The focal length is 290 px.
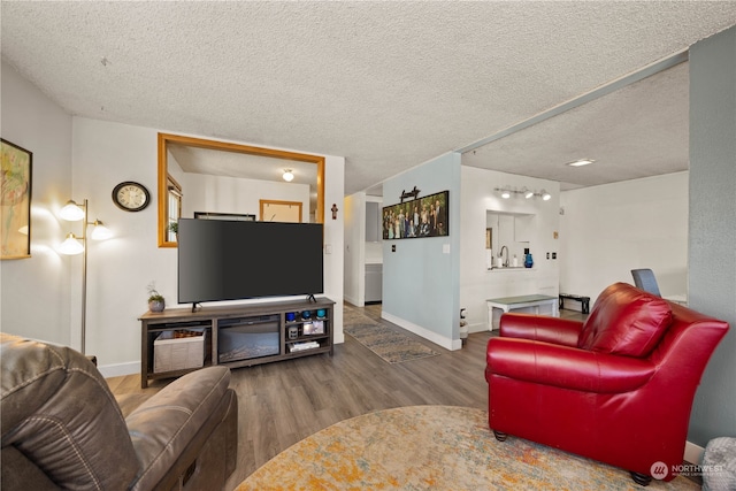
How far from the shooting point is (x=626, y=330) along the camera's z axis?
151cm

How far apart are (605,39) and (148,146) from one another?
12.0ft

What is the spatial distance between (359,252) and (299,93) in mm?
3970

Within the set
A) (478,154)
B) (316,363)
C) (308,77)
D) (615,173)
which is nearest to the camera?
(308,77)

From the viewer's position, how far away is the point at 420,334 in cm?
400

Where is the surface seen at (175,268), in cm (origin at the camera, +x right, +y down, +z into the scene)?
(-195, 23, 291)

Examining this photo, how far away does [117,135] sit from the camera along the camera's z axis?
2705mm

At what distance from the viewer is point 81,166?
2.60 metres

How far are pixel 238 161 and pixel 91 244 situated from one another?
1969 mm

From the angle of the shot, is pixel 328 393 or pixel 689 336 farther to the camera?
pixel 328 393

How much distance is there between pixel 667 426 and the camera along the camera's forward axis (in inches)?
54.3

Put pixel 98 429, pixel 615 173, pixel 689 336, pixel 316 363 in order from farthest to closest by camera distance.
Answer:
pixel 615 173 → pixel 316 363 → pixel 689 336 → pixel 98 429

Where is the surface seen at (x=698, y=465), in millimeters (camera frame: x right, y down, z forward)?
(1830, 1216, 1589)

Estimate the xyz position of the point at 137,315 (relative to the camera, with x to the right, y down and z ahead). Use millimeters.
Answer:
(-2230, 678, 2775)

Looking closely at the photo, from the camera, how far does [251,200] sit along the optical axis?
5.11 metres

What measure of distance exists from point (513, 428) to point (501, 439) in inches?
5.8

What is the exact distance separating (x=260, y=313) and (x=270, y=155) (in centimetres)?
182

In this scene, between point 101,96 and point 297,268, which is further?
point 297,268

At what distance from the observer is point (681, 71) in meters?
1.90

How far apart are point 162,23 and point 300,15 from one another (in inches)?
29.3

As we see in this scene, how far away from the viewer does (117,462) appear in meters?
0.71

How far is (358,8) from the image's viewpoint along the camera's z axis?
4.56ft
